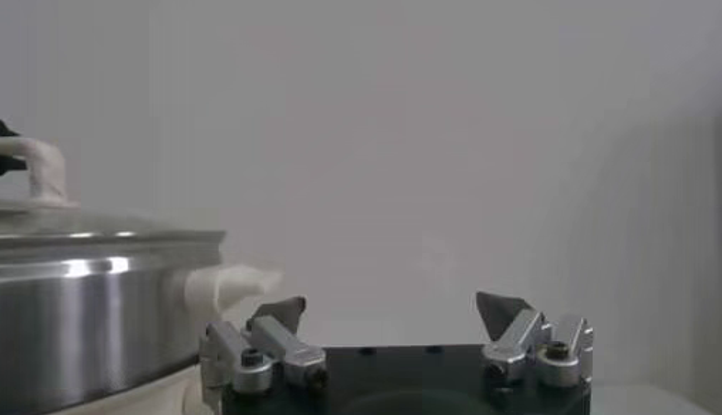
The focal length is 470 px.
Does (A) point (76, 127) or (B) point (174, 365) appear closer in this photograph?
(B) point (174, 365)

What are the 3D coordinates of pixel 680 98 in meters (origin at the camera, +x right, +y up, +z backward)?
(0.440, 0.150, -0.620)

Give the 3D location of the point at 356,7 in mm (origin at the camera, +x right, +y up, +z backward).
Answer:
(-6, 287, -669)

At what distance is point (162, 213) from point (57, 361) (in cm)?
48.6

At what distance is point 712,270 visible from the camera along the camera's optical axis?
0.604 m

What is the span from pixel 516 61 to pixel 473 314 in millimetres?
349

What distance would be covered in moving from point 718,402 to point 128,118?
0.884 metres

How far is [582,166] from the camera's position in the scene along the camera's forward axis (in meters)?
0.619

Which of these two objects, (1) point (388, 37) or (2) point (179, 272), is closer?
(2) point (179, 272)

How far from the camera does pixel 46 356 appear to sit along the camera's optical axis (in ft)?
0.652

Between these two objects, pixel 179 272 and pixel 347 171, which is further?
pixel 347 171

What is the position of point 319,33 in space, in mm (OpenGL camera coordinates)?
(-59, 249, -671)

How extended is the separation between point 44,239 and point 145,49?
1.835 feet

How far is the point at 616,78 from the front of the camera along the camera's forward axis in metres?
0.625

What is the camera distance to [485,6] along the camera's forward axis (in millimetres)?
645

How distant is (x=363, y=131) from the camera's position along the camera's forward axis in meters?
0.659

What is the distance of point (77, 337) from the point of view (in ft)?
0.674

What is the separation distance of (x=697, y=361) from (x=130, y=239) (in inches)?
27.25

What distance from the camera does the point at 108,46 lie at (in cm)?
67.1

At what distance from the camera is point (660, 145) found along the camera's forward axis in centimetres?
61.7

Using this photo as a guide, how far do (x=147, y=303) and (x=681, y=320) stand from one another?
65.5 cm
